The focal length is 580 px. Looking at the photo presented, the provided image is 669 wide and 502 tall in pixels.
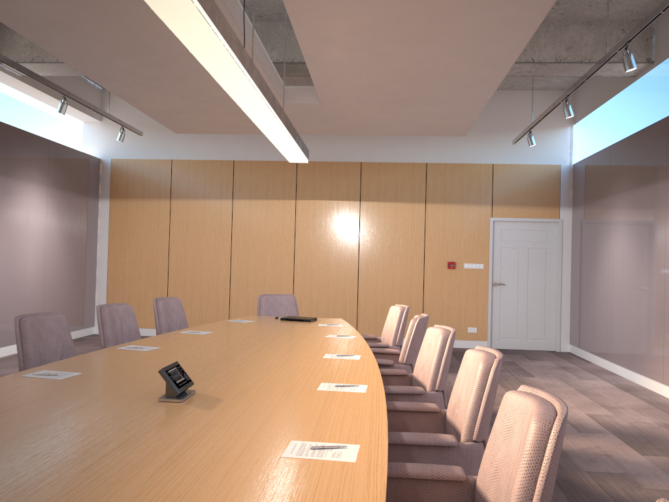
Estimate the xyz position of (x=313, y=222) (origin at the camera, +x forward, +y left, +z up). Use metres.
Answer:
(9.75, 0.35, 0.48)

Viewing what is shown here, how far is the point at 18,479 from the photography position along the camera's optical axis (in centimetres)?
156

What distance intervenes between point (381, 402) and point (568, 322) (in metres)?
7.76

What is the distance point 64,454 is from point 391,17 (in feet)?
11.4

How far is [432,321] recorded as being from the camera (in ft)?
31.4

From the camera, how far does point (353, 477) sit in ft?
5.37

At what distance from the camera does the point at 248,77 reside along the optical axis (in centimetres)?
335

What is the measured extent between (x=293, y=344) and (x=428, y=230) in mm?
5772

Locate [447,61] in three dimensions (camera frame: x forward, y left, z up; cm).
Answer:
(496, -97, 162)

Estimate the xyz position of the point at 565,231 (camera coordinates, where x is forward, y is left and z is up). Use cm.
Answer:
(943, -376, 32)

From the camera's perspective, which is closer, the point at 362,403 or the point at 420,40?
the point at 362,403

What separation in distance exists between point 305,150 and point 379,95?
3.18 feet

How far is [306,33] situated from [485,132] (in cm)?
582

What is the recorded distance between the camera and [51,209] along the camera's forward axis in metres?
8.63

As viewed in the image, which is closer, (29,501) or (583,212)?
(29,501)

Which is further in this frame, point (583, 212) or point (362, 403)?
point (583, 212)

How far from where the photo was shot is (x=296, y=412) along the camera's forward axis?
2.33 metres

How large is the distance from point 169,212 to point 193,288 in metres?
1.37

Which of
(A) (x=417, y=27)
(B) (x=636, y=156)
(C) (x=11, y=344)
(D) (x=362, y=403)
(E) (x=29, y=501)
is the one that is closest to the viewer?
(E) (x=29, y=501)

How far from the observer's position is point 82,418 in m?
2.16

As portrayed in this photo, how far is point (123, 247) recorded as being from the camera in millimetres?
10000

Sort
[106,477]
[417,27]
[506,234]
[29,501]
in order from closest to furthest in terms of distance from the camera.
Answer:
[29,501]
[106,477]
[417,27]
[506,234]

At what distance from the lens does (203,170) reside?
390 inches
